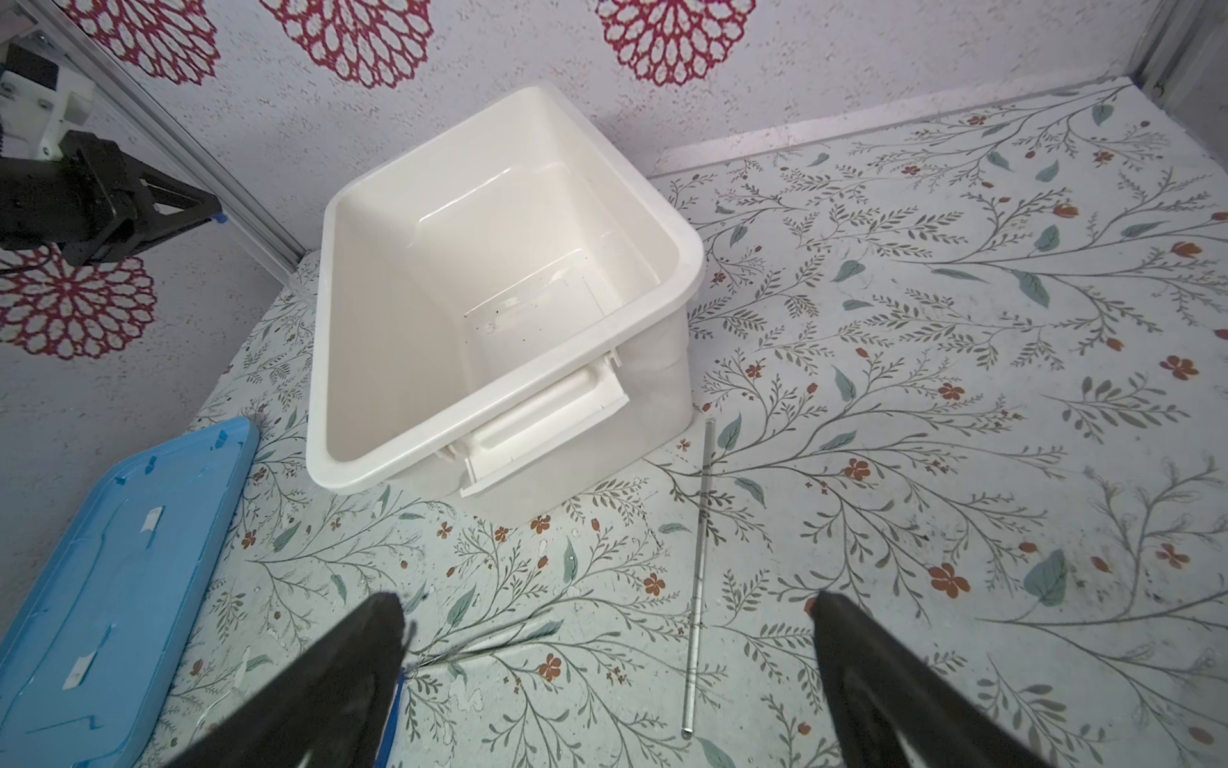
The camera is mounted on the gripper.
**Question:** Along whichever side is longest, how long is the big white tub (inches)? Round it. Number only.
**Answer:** 15

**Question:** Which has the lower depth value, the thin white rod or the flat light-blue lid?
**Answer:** thin white rod

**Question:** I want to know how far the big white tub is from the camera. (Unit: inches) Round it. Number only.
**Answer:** 9

